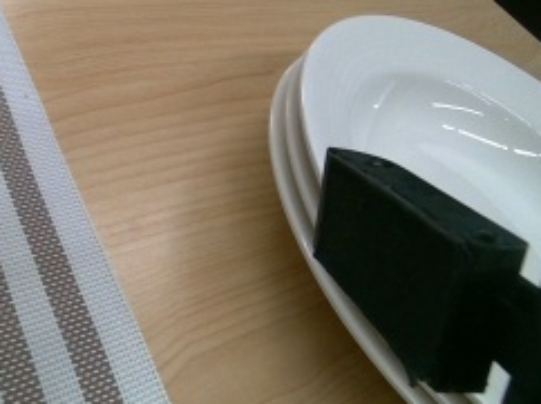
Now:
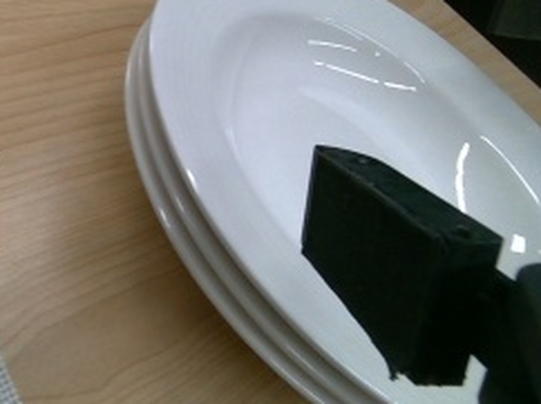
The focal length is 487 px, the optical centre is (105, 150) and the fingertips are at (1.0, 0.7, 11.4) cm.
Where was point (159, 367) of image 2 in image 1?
[299, 401]
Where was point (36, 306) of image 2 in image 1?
[186, 336]
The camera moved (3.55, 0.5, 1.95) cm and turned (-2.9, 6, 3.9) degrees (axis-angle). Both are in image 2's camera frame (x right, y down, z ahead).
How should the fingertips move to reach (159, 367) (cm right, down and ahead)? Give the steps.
Same point in image 1: (299, 401)
Lens distortion: small
With the camera's turn undone = (299, 401) rotated by (2.9, -6, -3.9) degrees = (253, 351)
Disparity in x = 253 − 159 = 94 px
Pixels from centre = 253 − 105 = 148 px
Depth = (focal length × move right − pixels from centre × move ahead) ÷ disparity = (487 × 3.55 − 148 × 1.95) ÷ 94 = (1728.85 − 288.6) ÷ 94 = 1440.25 ÷ 94 = 15.3 cm
Right of the camera = (x − centre x) × depth ÷ focal length = (159 − 105) × 15.3 ÷ 487 = 1.7 cm
Down from the camera = (y − centre y) × depth ÷ focal length = (367 − 150) × 15.3 ÷ 487 = 6.8 cm
Offset = (right, down, depth) − fingertips = (1.7, 6.8, 15.3) − (1.0, 0.7, 11.4) = (0.7, 6.1, 3.9) cm
Between the fingers? no
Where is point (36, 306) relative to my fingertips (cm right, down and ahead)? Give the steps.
Same point in image 1: (186, 336)
Lens distortion: small
With the camera's turn undone = (186, 336) rotated by (2.9, -6, -3.9) degrees = (145, 302)
Disparity in x = 145 − 36 = 109 px
Pixels from centre = 145 − 105 = 40 px
Depth = (focal length × move right − pixels from centre × move ahead) ÷ disparity = (487 × 3.55 − 40 × 1.95) ÷ 109 = (1728.85 − 78) ÷ 109 = 1650.85 ÷ 109 = 15.1 cm
Right of the camera = (x − centre x) × depth ÷ focal length = (36 − 105) × 15.1 ÷ 487 = -2.1 cm
Down from the camera = (y − centre y) × depth ÷ focal length = (306 − 150) × 15.1 ÷ 487 = 4.8 cm
Offset = (right, down, depth) − fingertips = (-2.1, 4.8, 15.1) − (1.0, 0.7, 11.4) = (-3.1, 4.1, 3.7) cm
Between the fingers? no
